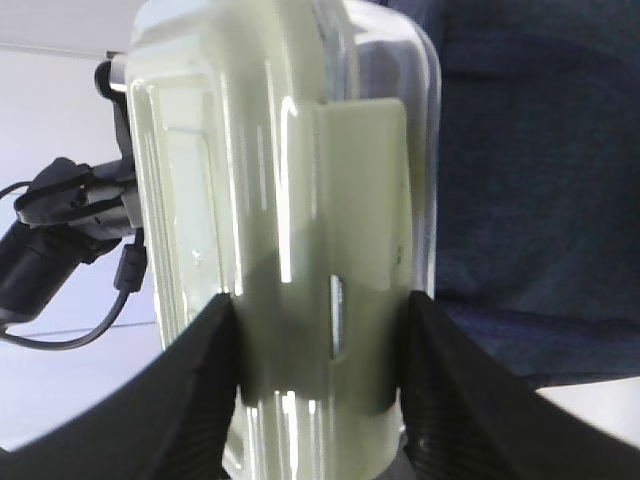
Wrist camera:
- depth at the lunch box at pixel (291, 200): 9cm
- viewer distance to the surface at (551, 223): 22cm
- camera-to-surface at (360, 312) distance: 10cm
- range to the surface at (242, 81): 9cm
